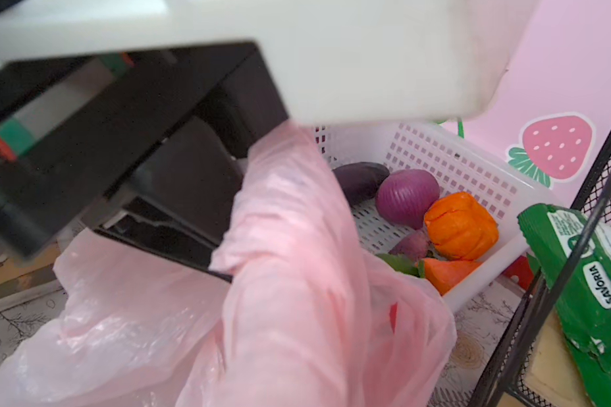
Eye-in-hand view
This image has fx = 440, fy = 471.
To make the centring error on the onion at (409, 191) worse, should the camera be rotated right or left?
Left
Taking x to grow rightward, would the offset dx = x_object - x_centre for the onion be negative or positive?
Positive
